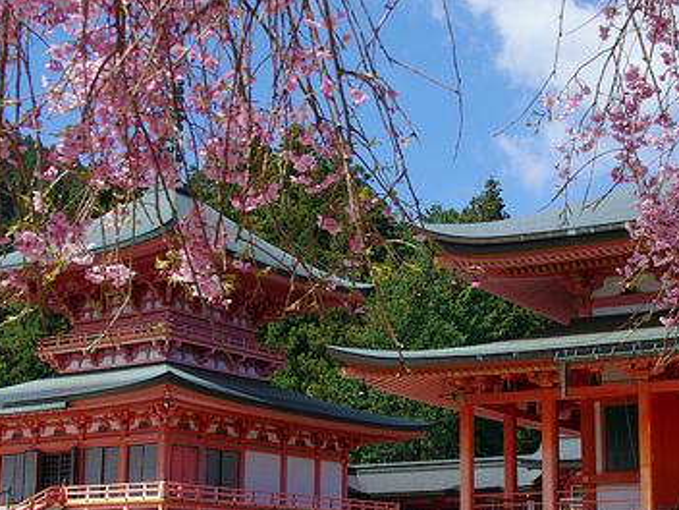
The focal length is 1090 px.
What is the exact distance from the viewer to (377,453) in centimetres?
4106

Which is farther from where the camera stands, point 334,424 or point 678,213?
point 334,424

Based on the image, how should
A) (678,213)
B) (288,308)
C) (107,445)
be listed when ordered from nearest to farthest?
(288,308) → (678,213) → (107,445)

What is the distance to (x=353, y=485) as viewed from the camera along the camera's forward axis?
117ft

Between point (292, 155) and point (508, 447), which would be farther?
point (508, 447)

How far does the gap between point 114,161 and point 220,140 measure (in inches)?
16.7

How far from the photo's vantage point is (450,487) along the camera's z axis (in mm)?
32517

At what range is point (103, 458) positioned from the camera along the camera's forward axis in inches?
955

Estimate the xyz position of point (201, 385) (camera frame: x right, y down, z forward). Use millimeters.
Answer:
(-2778, 2640, 22098)

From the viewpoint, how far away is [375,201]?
312 centimetres

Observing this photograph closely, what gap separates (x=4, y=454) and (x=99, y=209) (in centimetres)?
2418

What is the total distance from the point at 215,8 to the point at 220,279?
1.09 metres

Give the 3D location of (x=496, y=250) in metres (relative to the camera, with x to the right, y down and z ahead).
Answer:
(2.48, -0.07, 17.04)

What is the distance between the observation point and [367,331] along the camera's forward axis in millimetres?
40772

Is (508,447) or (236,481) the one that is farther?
(236,481)

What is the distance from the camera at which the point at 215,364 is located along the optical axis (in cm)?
2595

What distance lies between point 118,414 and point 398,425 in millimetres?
7310

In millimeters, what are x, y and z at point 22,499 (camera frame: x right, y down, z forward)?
(-7229, 5584, 25103)

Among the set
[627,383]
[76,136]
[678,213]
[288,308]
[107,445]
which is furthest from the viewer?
[107,445]

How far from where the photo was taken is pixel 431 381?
17394mm

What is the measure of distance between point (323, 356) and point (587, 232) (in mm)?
26853

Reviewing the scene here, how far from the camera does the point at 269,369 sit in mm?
27631

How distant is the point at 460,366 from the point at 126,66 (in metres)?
13.4
